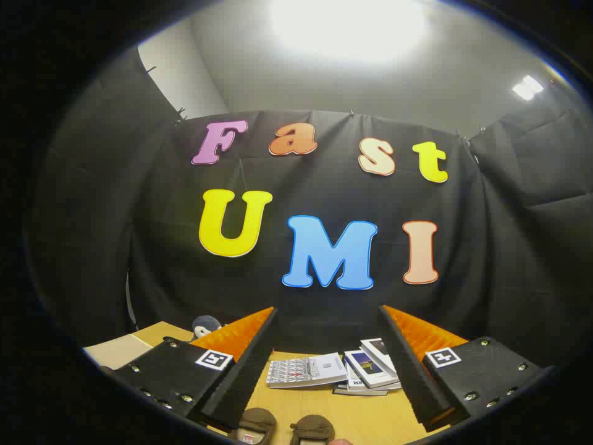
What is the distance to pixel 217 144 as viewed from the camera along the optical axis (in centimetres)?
96.3

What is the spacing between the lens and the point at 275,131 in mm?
945

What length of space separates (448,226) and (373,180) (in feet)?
1.37

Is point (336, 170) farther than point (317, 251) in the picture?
Yes

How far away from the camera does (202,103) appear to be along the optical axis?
73.99 inches

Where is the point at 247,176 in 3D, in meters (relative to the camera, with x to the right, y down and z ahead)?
(-0.227, -0.237, 0.882)

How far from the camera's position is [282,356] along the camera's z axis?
61.4 centimetres

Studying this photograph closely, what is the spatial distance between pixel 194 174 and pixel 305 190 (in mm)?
585

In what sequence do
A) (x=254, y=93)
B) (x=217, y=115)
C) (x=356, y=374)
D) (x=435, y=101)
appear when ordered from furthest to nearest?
1. (x=254, y=93)
2. (x=435, y=101)
3. (x=217, y=115)
4. (x=356, y=374)

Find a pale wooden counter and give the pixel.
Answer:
[354, 414]

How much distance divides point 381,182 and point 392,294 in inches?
21.44

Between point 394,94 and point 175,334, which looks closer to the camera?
point 175,334

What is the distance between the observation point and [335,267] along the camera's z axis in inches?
28.90

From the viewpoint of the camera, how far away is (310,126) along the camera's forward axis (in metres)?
0.94

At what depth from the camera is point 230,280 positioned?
2.516 feet

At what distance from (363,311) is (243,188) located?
2.536 ft

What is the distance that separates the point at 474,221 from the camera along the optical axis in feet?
2.22

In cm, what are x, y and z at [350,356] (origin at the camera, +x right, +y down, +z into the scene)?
(15.3, 49.5, 49.6)
